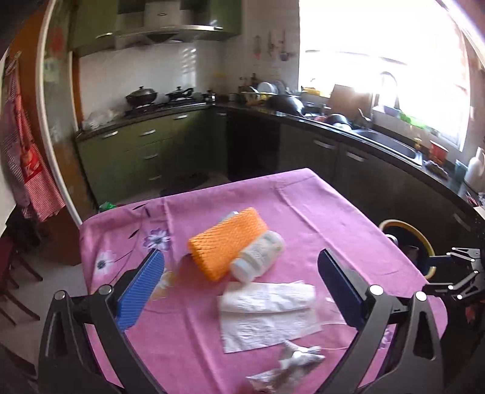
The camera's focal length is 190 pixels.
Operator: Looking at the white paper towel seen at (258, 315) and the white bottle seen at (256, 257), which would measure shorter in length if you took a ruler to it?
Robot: white bottle
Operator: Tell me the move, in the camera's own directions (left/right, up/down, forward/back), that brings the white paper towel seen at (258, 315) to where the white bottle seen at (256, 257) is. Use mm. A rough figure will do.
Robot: 1 left, 74 up, 32 forward
